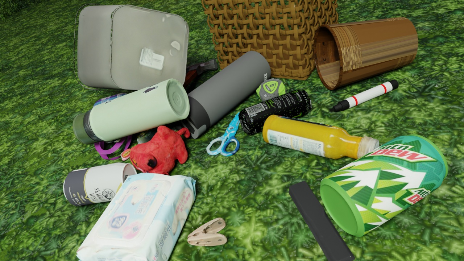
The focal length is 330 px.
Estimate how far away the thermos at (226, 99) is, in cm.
72.1
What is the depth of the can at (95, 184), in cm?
58.7
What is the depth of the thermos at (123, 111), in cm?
63.4
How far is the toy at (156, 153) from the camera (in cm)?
62.9
